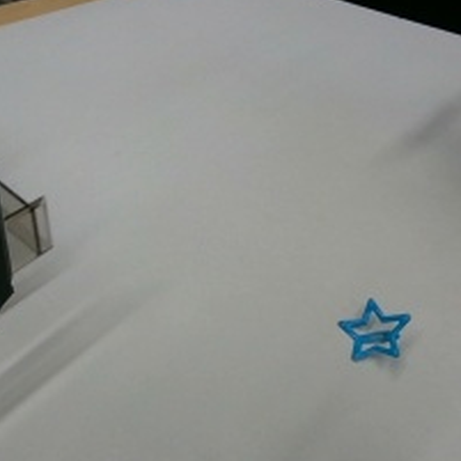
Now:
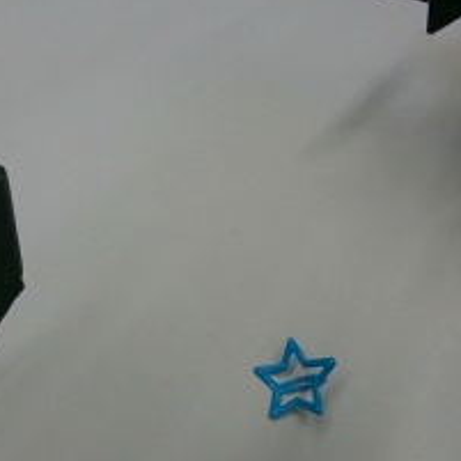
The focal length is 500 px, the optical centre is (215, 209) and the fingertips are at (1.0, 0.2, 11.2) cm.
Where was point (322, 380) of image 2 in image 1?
[397, 333]
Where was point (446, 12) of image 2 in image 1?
out of view
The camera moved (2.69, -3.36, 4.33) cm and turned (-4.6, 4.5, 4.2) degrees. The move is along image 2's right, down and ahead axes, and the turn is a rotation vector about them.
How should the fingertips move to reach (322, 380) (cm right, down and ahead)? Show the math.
Same point in image 1: (397, 333)
Lens distortion: small
Without the rotation = (397, 333) rotated by (4.6, -4.5, -4.2) degrees = (358, 277)
Disparity in y = 277 - 380 = -103 px
Pixels from centre = 277 - 209 = 68 px
Depth = (focal length * move down - pixels from centre * move ahead) / disparity = (500 * (-3.36) - 68 * 4.33) / (-103) = (-1680 - 294.44) / (-103) = -1974.44 / (-103) = 19.2 cm
Right of the camera = (x - centre x) * depth / focal length = (322 - 215) * 19.2 / 500 = 4.1 cm
Down from the camera = (y - centre y) * depth / focal length = (380 - 209) * 19.2 / 500 = 6.6 cm
Offset = (right, down, depth) - fingertips = (4.1, 6.6, 19.2) - (1.0, 0.2, 11.2) = (3.1, 6.4, 8.0) cm
Between the fingers? no
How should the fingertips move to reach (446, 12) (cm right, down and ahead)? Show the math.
Same point in image 1: out of view, so can't triangulate
Depth: about 25.7 cm
Right of the camera = (x - centre x) * depth / focal length = (446 - 215) * 25.7 / 500 = 11.9 cm
Down from the camera = (y - centre y) * depth / focal length = (12 - 209) * 25.7 / 500 = -10.1 cm
Offset = (right, down, depth) - fingertips = (11.9, -10.1, 25.7) - (1.0, 0.2, 11.2) = (10.9, -10.3, 14.5) cm
Between the fingers? no
